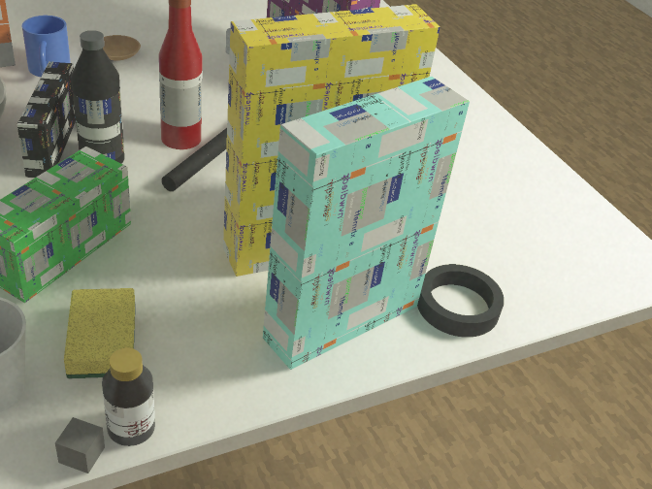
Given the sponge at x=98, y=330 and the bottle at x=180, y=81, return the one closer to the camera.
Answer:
sponge
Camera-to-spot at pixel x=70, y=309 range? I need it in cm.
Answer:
89.3
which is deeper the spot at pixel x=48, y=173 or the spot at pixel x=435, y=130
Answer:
spot at pixel x=48, y=173
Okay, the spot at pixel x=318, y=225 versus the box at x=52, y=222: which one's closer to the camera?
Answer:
spot at pixel x=318, y=225
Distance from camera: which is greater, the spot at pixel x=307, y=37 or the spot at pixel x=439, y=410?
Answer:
spot at pixel x=439, y=410
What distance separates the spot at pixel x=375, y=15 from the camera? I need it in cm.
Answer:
88.0
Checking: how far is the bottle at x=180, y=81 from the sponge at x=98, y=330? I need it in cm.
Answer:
40.5
